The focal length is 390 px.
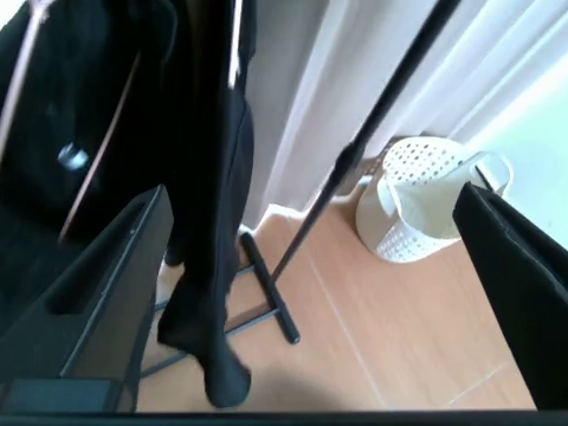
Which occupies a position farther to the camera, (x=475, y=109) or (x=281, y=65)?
(x=475, y=109)

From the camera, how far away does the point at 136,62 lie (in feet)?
1.043

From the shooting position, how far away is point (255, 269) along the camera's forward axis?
1.291 metres

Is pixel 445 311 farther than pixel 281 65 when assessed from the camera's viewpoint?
Yes

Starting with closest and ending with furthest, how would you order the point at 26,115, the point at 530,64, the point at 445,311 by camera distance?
the point at 26,115, the point at 530,64, the point at 445,311

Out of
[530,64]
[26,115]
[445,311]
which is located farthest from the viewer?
[445,311]

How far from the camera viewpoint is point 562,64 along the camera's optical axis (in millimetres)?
1076

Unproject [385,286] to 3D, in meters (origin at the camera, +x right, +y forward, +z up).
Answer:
(0.357, 1.349, -0.260)

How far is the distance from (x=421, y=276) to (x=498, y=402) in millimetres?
469

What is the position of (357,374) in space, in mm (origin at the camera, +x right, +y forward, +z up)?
(234, 1205, -510)

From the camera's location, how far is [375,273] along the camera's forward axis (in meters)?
1.366

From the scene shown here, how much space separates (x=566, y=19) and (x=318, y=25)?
713 mm

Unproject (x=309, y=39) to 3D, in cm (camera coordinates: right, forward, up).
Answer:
(4.0, 60.2, 27.3)

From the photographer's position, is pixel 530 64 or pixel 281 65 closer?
pixel 281 65

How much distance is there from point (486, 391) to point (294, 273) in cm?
74.4

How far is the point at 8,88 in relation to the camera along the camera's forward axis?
0.218 meters

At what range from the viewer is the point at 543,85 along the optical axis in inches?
45.54

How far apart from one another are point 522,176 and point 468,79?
20.30 inches

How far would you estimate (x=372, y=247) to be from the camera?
53.84 inches

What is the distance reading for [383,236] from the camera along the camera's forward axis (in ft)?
4.138

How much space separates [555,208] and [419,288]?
1.724 ft

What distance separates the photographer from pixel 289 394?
1.143 metres

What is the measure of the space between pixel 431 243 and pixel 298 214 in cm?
47.1
